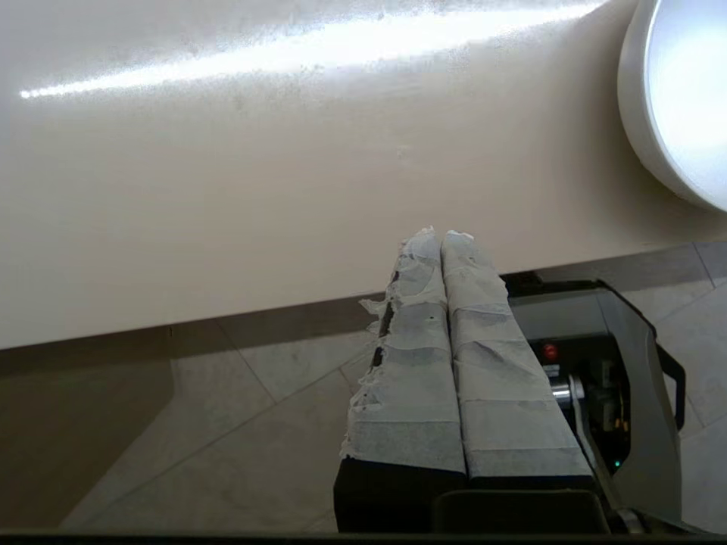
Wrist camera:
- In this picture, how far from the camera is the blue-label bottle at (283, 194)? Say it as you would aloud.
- no blue-label bottle in view
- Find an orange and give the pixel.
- orange not found
